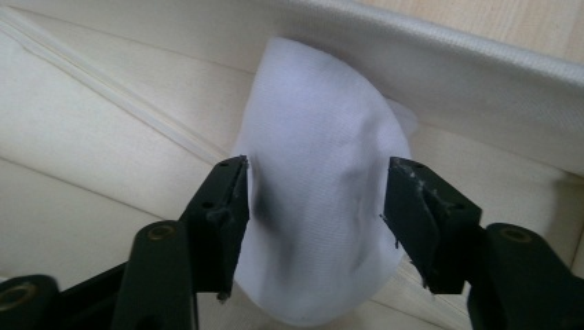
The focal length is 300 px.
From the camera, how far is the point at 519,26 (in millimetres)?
160

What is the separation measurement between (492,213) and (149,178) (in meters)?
0.190

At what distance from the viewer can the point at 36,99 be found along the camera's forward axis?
0.187 metres

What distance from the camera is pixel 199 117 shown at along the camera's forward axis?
0.171m

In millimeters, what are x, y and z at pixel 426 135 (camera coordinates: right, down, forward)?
(69, -15, 153)

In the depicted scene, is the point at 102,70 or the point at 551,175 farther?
the point at 102,70

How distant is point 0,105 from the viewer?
19.1cm

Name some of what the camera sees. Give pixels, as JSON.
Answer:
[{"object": "cloth", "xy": [324, 172]}]

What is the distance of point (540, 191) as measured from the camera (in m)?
0.147

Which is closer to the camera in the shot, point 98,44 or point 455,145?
point 455,145

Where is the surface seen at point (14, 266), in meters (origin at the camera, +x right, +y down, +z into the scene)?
(-0.190, 0.069, 0.203)

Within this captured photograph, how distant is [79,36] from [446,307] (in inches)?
10.44

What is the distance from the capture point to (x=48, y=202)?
0.196m

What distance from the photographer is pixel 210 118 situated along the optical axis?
170mm

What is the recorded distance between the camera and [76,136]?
0.184 metres

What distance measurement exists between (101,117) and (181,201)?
72mm

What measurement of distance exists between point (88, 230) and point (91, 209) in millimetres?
15
